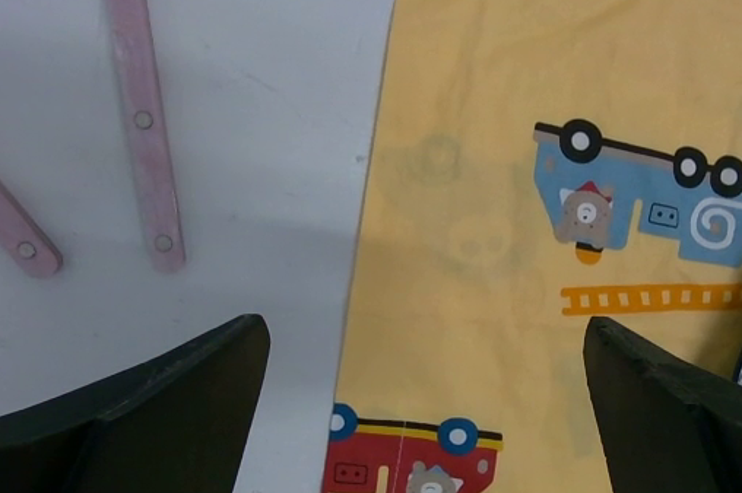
The yellow placemat at column 677, row 28 is positioned to the gripper's right.
Only counting the approach direction, the pink-handled knife at column 5, row 218 is forward of the fingertip plane by 2.4 in.
To bring the tool in line with the pink-handled knife at column 5, row 218, nudge it left.
